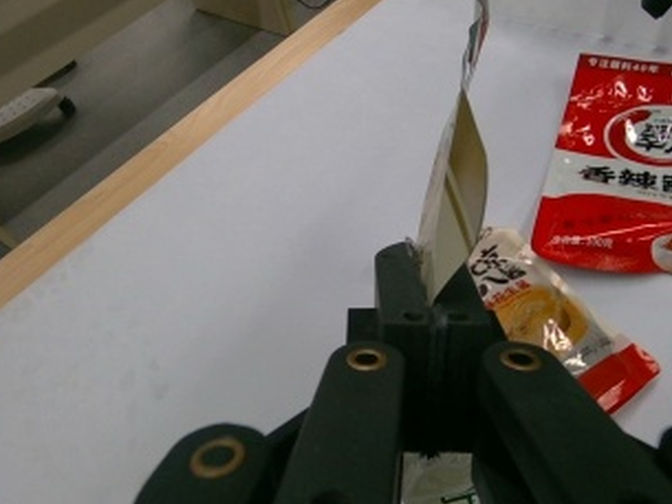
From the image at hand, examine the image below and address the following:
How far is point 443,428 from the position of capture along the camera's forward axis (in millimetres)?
80

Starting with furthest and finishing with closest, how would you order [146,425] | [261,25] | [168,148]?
[261,25] > [168,148] > [146,425]

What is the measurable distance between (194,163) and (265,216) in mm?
113

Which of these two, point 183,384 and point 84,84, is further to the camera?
point 84,84

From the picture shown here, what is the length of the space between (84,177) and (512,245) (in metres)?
1.52

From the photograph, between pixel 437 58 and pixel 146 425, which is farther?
pixel 437 58

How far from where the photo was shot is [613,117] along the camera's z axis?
37.8 cm

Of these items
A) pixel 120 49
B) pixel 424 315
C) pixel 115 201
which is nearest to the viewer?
pixel 424 315

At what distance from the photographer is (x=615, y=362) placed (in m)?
0.26

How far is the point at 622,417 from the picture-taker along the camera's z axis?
0.26 meters

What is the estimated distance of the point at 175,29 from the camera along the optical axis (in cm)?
197.7

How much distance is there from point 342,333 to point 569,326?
0.474ft

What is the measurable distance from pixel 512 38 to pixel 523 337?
34.7 cm

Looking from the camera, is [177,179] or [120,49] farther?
[120,49]

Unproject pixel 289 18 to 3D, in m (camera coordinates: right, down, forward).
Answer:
(-0.163, -0.835, 1.715)

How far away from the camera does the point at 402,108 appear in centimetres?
45.3

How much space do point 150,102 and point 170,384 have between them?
1.58 meters

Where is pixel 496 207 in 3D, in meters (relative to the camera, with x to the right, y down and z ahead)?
(0.124, -0.034, 0.360)

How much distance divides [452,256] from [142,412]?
11.78 inches

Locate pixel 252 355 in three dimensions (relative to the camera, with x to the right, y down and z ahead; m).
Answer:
(-0.058, 0.072, 0.335)

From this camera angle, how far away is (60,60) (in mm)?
1294

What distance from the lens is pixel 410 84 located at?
0.47 meters

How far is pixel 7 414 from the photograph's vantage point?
0.35 meters
